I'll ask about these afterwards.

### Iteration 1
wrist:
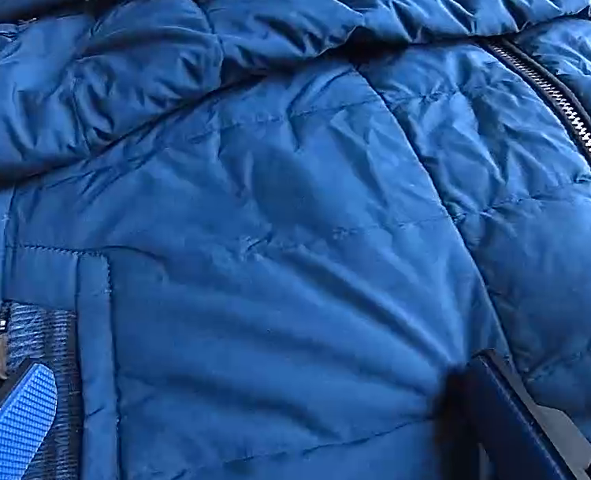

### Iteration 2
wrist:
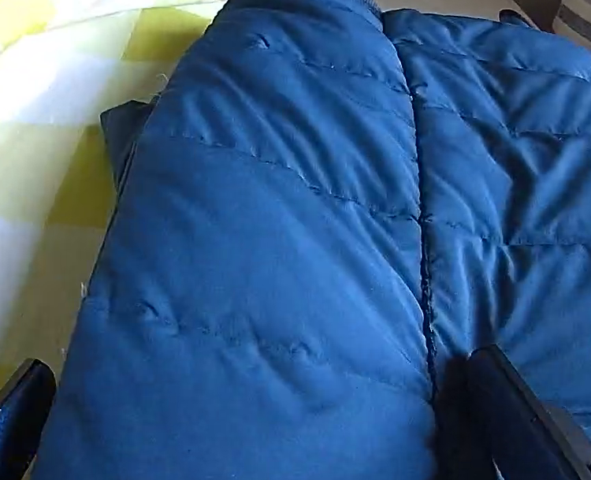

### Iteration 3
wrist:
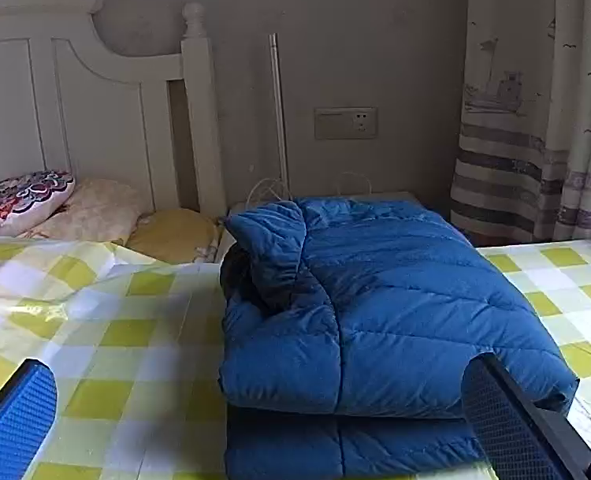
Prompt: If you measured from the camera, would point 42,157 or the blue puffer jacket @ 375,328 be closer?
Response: blue puffer jacket @ 375,328

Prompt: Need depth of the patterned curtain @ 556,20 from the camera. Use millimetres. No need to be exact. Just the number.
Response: 752

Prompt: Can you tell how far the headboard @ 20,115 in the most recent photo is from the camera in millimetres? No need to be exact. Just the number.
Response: 1213

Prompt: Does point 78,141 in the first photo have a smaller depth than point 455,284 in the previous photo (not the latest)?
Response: No

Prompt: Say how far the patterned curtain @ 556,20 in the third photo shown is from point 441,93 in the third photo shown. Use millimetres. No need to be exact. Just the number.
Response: 541

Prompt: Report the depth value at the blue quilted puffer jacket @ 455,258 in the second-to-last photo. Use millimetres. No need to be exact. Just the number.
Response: 118

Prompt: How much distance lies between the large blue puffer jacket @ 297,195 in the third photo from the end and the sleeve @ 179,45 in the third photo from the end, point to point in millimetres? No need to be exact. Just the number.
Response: 69

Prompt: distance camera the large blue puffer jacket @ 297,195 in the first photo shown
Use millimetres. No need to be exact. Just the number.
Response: 136

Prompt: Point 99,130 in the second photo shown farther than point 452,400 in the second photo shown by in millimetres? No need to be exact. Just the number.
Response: 92

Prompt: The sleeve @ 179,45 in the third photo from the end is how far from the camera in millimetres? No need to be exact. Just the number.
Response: 154

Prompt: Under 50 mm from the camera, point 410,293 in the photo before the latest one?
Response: No

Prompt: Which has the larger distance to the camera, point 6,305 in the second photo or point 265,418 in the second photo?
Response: point 6,305 in the second photo

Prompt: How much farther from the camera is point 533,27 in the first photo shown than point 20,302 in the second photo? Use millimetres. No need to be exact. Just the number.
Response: 48

